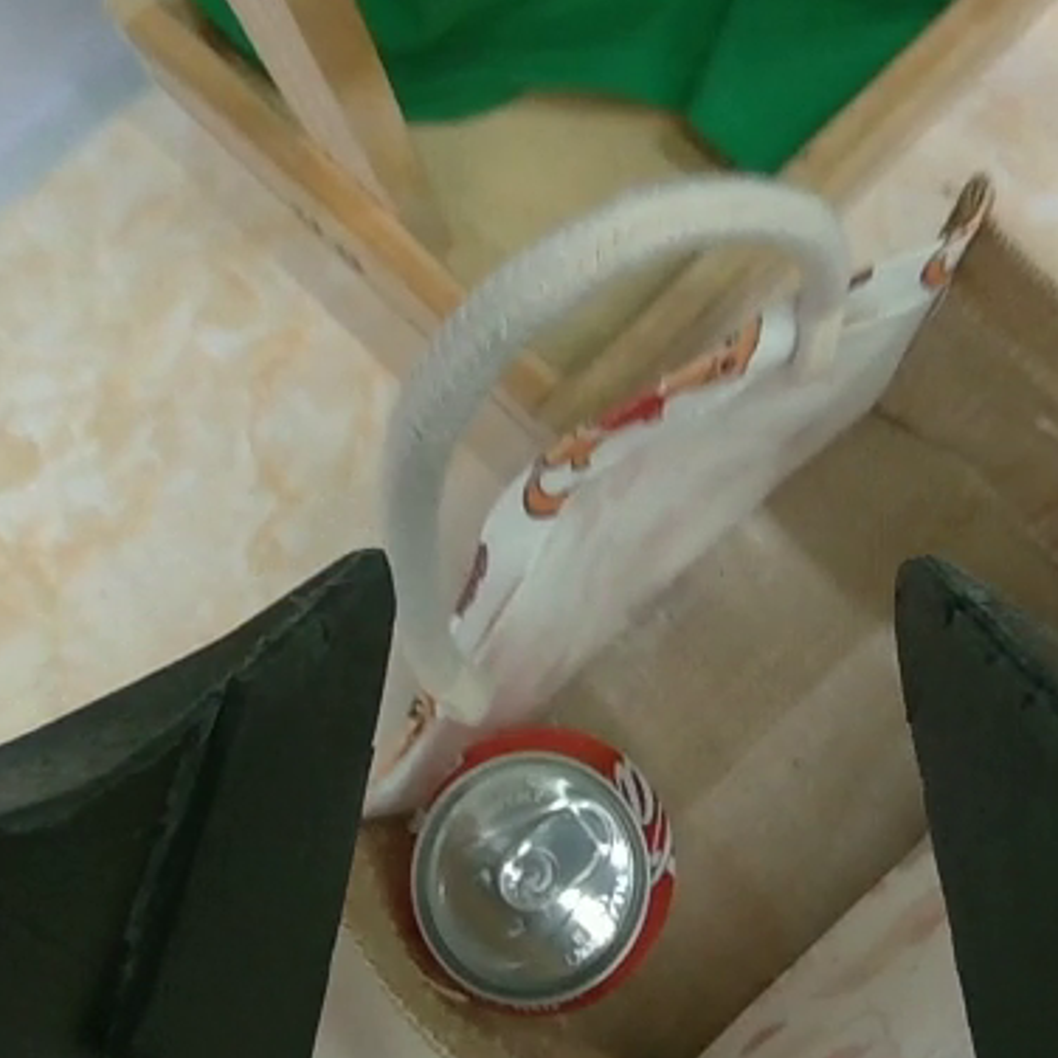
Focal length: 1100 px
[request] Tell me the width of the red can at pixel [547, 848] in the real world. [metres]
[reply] 0.060 metres.
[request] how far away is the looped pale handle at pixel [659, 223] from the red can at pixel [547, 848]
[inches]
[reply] 6.4 inches.
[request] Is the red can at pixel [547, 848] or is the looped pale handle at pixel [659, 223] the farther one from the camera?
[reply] The red can.
